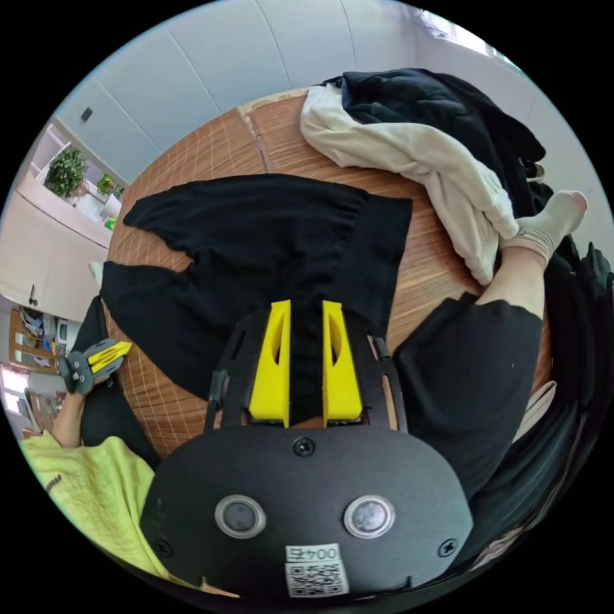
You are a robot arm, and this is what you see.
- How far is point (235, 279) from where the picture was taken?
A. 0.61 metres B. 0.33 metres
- B
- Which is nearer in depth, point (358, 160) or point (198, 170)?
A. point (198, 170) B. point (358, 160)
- B
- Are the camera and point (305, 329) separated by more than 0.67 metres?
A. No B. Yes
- A
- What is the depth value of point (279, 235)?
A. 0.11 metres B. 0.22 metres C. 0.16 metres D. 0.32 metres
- D
